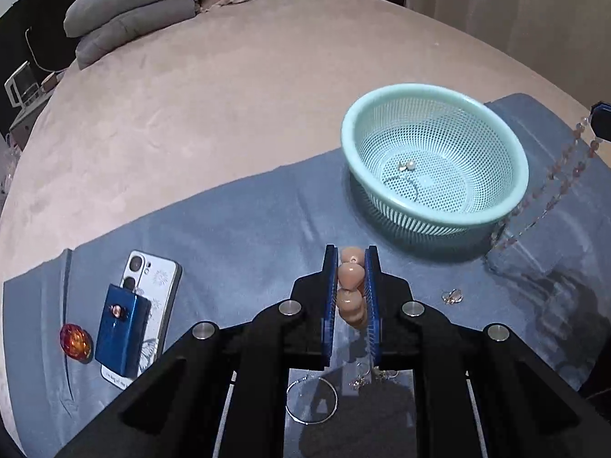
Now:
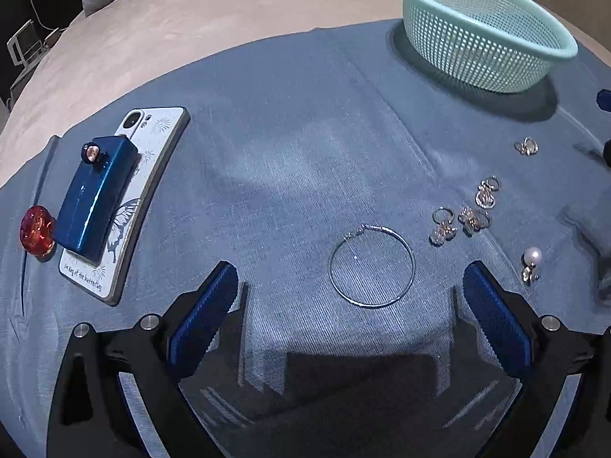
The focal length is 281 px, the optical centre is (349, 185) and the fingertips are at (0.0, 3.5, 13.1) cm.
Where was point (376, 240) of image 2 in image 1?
[314, 384]
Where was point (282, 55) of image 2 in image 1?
[253, 204]
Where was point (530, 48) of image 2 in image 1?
[461, 224]
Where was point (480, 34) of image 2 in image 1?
[412, 216]
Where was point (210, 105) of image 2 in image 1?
[194, 251]
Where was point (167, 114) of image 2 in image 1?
[163, 266]
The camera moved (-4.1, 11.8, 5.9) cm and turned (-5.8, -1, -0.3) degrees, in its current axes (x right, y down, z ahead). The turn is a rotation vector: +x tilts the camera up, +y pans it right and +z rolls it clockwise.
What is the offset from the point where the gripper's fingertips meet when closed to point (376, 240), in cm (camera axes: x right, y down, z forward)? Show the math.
Same point in image 1: (314, 384)
Lens distortion: too large to triangulate
Estimated depth ~ 15.1 cm
Right of the camera = (x - centre x) * depth / focal length = (376 - 349) * 15.1 / 281 = 1.5 cm
Down from the camera = (y - centre y) * depth / focal length = (240 - 185) * 15.1 / 281 = 3.0 cm
From the fingertips = (right, down, depth) - fingertips = (1.5, 3.0, 15.1) - (0.0, 3.5, 13.1) = (1.5, -0.5, 2.0) cm
Between the fingers? no
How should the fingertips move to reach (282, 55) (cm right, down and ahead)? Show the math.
Same point in image 1: (253, 204)
Lens distortion: too large to triangulate
Estimated depth ~ 24.9 cm
Right of the camera ~ -6.5 cm
Down from the camera ~ -12.8 cm
From the fingertips = (right, down, depth) - fingertips = (-6.5, -12.8, 24.9) - (0.0, 3.5, 13.1) = (-6.5, -16.3, 11.8) cm
Between the fingers? no
